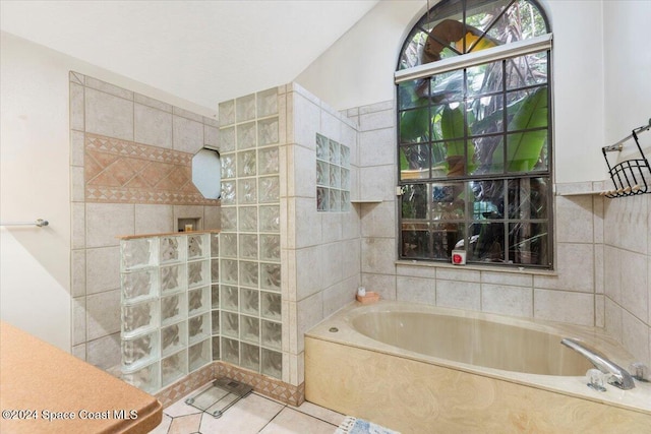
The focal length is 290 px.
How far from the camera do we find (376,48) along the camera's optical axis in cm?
251

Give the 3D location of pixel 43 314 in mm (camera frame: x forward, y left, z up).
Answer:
(1711, 1679, -581)

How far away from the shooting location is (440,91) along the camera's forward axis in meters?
2.36

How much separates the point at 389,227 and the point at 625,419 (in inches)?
65.2

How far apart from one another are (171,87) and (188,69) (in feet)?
0.69

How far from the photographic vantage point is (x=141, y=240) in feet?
5.43

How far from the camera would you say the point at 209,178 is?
213 cm

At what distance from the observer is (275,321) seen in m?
1.86

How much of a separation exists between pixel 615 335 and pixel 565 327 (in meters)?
0.24

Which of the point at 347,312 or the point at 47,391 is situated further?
the point at 347,312

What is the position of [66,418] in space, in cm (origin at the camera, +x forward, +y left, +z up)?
(46, 41, -32)

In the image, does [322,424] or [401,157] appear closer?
[322,424]

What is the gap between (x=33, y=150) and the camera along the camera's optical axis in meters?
1.68

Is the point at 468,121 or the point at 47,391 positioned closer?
the point at 47,391

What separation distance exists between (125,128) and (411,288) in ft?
8.26

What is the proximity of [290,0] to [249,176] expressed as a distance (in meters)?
1.37

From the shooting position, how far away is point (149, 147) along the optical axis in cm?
221

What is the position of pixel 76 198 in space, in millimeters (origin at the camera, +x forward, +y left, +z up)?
(1844, 1594, 117)

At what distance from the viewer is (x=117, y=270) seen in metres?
2.03

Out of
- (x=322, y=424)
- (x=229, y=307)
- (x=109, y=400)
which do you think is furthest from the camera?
(x=229, y=307)

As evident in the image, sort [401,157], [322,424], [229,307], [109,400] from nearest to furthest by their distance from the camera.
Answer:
[109,400], [322,424], [229,307], [401,157]

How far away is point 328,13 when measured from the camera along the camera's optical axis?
2.37m

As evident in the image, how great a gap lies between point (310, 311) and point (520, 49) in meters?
2.37
